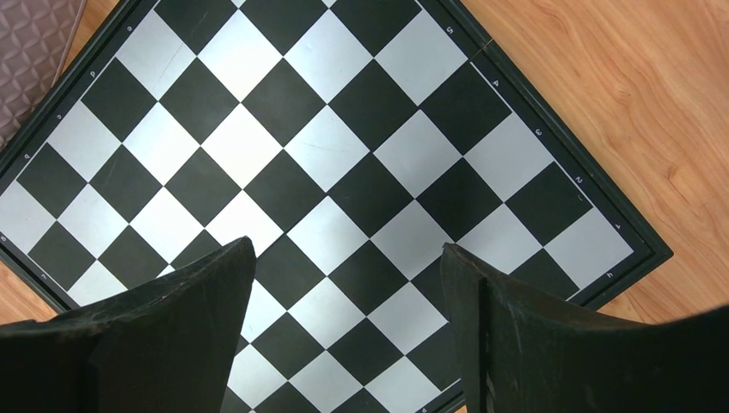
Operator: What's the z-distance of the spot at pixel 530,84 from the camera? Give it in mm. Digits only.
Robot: 194
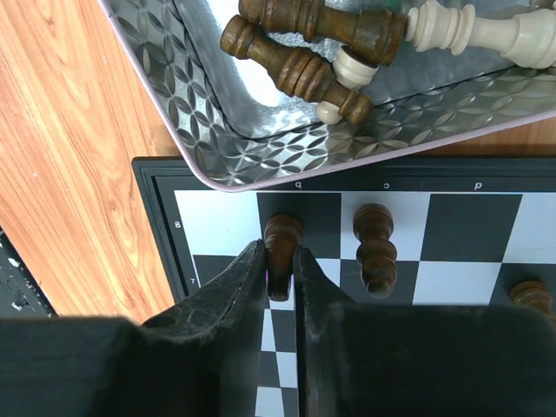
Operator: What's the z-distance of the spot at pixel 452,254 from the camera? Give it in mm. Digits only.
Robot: 161
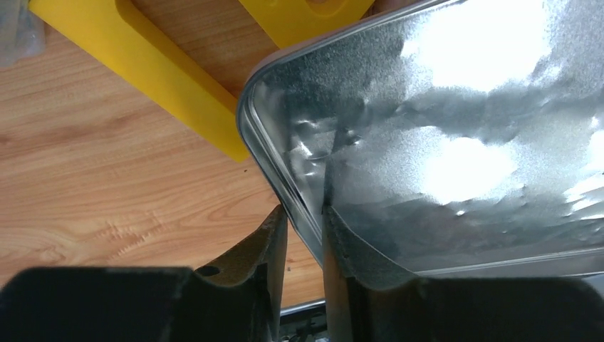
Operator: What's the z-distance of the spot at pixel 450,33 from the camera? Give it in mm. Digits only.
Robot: 104
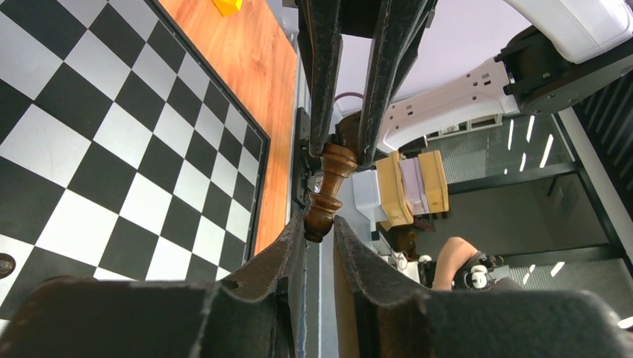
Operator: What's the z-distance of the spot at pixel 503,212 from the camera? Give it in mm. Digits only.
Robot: 3697
